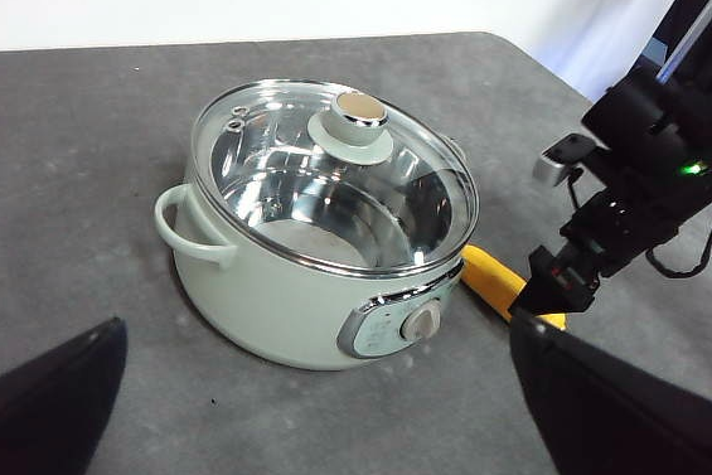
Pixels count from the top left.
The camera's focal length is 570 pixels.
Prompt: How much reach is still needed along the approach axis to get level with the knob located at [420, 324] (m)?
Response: approx. 0.261m

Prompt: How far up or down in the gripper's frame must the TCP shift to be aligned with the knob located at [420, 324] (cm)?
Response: down 15.5cm

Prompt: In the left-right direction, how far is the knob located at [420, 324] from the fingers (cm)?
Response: right 7.6cm

